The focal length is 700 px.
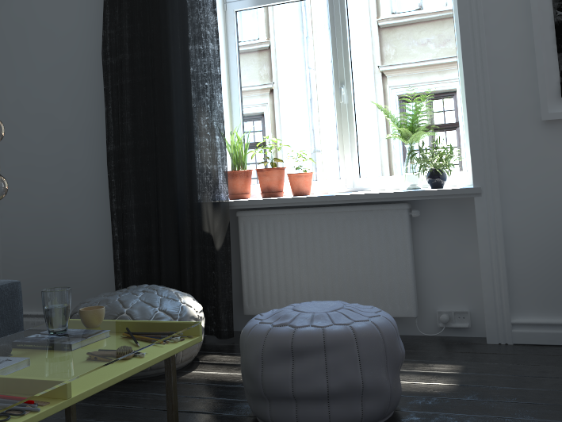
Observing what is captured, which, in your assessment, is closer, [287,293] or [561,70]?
[561,70]

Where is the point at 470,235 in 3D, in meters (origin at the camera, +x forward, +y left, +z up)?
(3.70, -0.98, -0.13)

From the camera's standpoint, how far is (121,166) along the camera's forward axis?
4.14 metres

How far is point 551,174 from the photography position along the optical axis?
342cm

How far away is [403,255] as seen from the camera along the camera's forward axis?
3741 millimetres

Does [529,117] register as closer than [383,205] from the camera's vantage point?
Yes

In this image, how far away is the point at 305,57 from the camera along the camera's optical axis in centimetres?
436

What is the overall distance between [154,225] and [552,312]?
2182 mm

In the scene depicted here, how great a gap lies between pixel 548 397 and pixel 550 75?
1.53 meters

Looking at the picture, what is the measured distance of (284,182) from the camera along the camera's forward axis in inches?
176

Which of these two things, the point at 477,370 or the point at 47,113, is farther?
the point at 47,113

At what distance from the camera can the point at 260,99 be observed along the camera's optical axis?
4.49 m

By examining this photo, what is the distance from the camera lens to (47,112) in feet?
14.9

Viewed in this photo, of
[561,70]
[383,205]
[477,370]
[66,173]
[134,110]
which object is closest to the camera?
[477,370]

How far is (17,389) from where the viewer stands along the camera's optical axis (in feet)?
29.1

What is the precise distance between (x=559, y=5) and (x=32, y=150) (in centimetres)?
332

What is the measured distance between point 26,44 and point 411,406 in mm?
3417

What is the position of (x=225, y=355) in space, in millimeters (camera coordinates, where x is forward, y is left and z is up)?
(3654, 283, -726)

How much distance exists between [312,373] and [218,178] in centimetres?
172

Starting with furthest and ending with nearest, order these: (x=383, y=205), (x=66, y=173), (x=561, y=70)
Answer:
1. (x=66, y=173)
2. (x=383, y=205)
3. (x=561, y=70)

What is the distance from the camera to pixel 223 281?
394 cm

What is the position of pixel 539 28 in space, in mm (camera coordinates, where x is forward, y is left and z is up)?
(3353, -1264, 886)

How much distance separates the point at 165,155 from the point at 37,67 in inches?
48.6
